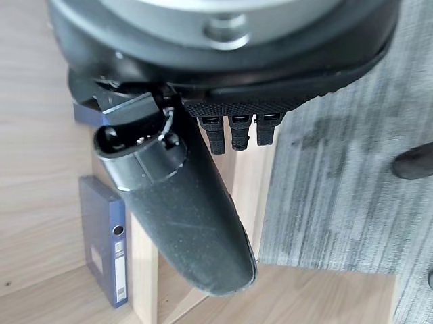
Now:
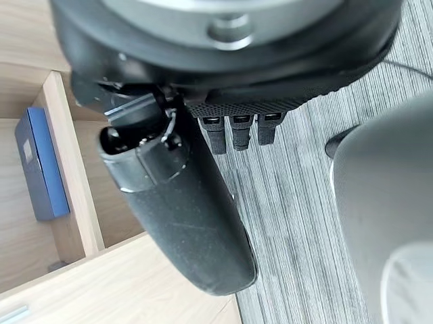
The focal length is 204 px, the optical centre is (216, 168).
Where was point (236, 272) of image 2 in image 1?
on the gripper
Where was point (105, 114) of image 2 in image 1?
on the gripper
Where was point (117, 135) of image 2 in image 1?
on the gripper
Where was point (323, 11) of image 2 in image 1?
on the gripper
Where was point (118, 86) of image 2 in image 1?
on the gripper
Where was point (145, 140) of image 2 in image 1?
on the gripper
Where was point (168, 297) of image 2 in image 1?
hidden
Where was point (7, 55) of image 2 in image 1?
out of view
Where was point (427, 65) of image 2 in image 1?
out of view
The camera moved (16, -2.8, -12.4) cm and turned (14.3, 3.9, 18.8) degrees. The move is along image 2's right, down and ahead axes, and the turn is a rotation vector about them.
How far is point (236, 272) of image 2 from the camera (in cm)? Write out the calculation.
In image 1: it moves with the camera, so can't triangulate
Estimated depth ≈ 8.1 cm
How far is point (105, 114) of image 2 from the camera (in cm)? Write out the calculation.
In image 1: it moves with the camera, so can't triangulate
Estimated depth ≈ 6.1 cm
